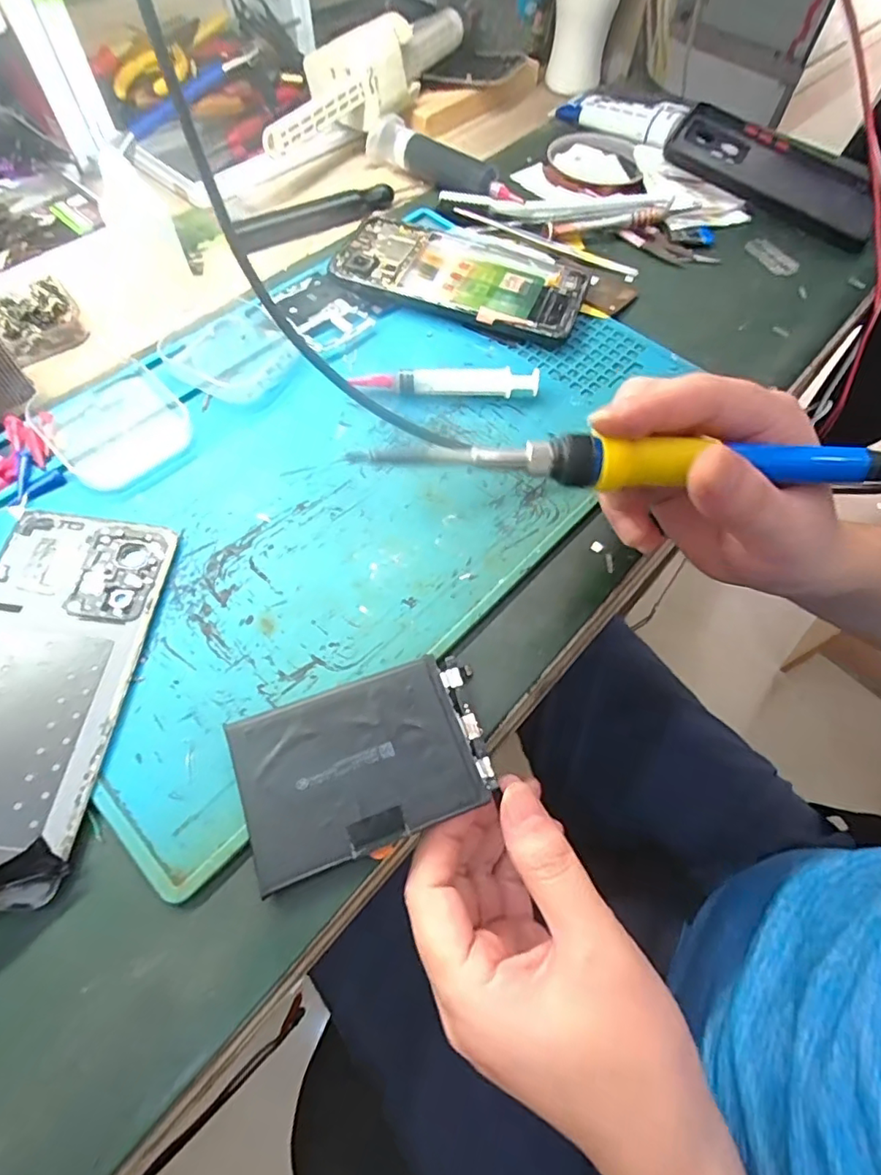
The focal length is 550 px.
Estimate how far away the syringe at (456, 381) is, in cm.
31.4
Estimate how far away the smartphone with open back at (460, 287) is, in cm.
36.0
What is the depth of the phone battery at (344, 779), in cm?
21.7
